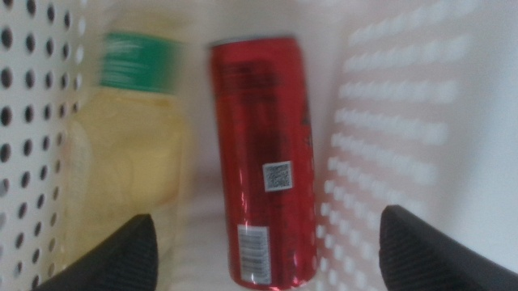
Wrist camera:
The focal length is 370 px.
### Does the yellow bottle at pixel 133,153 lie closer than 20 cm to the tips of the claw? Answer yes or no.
Yes.

